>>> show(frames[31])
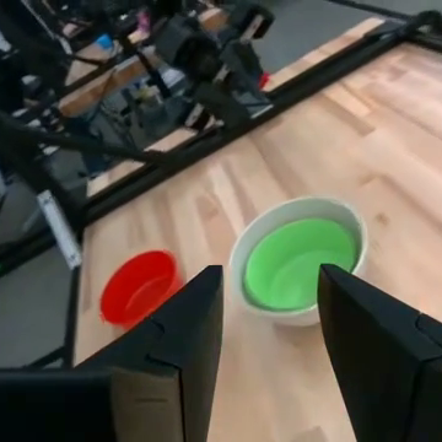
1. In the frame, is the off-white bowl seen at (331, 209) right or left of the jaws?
Right
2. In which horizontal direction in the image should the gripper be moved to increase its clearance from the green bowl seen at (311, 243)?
Left
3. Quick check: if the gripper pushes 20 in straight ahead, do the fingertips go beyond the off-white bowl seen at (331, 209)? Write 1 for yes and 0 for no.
1
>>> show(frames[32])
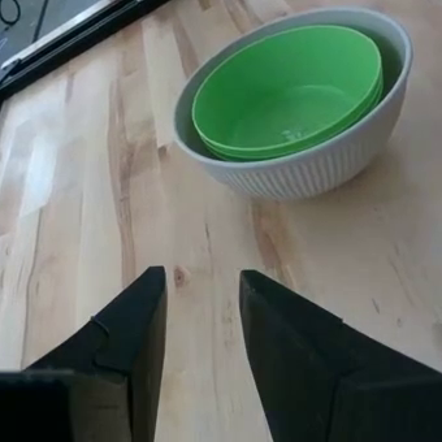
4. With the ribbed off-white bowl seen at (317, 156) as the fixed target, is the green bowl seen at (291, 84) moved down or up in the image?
Down
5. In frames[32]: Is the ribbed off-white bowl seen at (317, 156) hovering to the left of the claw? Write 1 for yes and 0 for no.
0
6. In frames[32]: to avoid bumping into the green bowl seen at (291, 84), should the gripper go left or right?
Left
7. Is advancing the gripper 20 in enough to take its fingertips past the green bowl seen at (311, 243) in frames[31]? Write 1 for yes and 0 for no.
1
